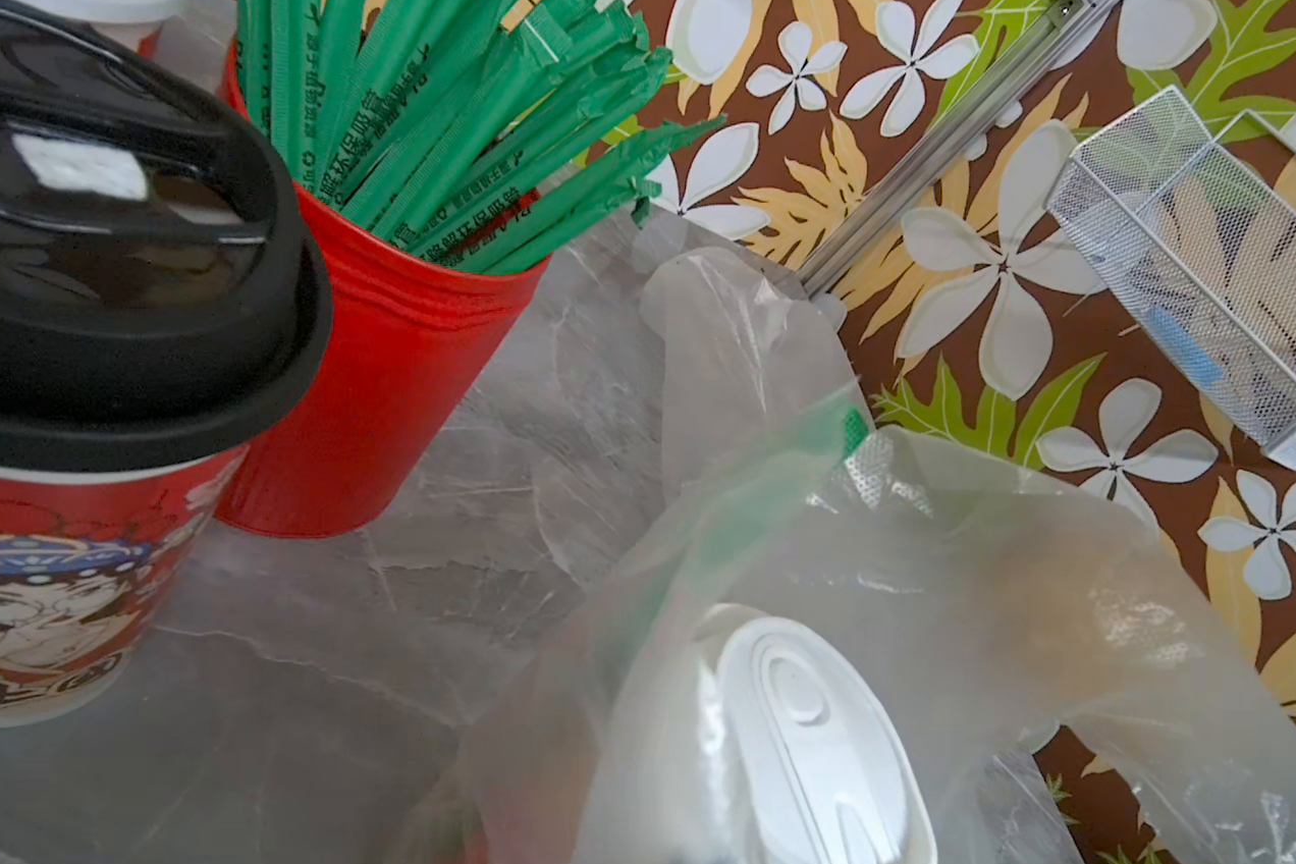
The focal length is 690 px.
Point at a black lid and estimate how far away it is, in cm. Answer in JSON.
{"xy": [24, 276], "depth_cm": 10.1}
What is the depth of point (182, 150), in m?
0.13
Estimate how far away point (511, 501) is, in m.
0.38
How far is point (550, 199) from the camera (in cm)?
23.0
